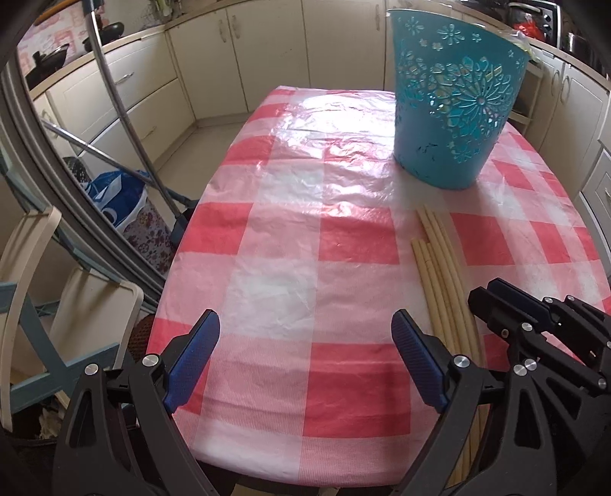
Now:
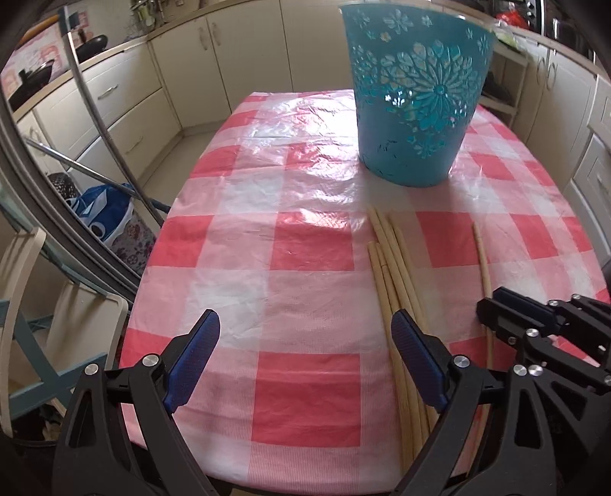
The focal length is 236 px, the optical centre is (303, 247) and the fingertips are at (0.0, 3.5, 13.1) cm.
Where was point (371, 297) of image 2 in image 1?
[417, 290]
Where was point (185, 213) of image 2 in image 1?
[220, 200]
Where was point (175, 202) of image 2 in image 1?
[207, 188]
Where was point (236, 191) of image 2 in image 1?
[274, 181]
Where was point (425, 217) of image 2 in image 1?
[459, 218]
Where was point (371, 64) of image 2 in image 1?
[420, 70]
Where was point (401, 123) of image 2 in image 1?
[442, 128]
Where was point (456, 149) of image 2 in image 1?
[486, 156]
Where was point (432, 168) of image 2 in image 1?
[465, 172]
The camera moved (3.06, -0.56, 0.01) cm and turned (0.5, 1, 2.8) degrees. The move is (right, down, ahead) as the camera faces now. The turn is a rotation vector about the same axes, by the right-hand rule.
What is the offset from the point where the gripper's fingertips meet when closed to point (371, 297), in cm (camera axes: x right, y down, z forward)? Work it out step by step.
Same point in image 1: (417, 290)
Lens distortion: too large to triangulate
Estimated depth ≈ 14.1 cm
Right of the camera ≈ 4.2 cm
Down from the camera ≈ 3.1 cm
From the fingertips = (right, down, depth) - fingertips = (4.2, 3.1, 14.1) - (0.0, 3.5, 13.1) = (4.2, -0.4, 1.0) cm
Would closing now pinch that exact spot? maybe
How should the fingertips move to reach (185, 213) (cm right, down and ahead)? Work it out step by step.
Same point in image 1: (220, 200)
Lens distortion: too large to triangulate
Estimated depth ≈ 20.1 cm
Right of the camera ≈ -11.2 cm
Down from the camera ≈ -3.2 cm
From the fingertips = (right, down, depth) - fingertips = (-11.2, -3.2, 20.1) - (0.0, 3.5, 13.1) = (-11.2, -6.7, 7.0) cm
Would closing now pinch that exact spot? no
